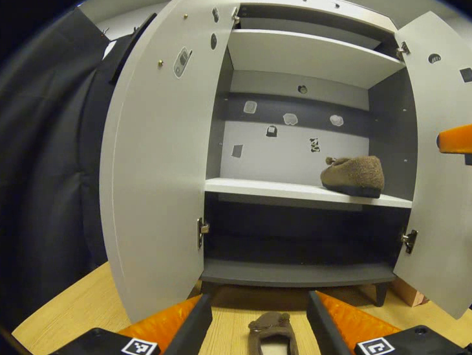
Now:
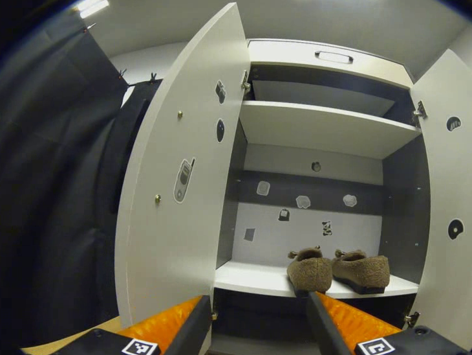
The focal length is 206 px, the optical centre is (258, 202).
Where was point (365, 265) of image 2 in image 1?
[358, 163]
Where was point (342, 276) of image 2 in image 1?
[334, 182]
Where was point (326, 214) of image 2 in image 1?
[314, 132]
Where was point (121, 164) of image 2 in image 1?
[104, 107]
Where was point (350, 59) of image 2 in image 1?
[337, 6]
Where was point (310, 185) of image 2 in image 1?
[297, 105]
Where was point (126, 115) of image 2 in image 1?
[107, 65]
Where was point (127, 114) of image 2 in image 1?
[108, 64]
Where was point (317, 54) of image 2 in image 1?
out of view
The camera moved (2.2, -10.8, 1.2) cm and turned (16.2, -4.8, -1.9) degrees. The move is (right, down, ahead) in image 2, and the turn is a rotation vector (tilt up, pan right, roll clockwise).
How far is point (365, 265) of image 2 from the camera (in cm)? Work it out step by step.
In image 1: (358, 163)
Lens distortion: too large to triangulate
Estimated depth ≈ 34.3 cm
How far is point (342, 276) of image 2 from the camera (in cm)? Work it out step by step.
In image 1: (334, 182)
Lens distortion: too large to triangulate
Estimated depth ≈ 42.1 cm
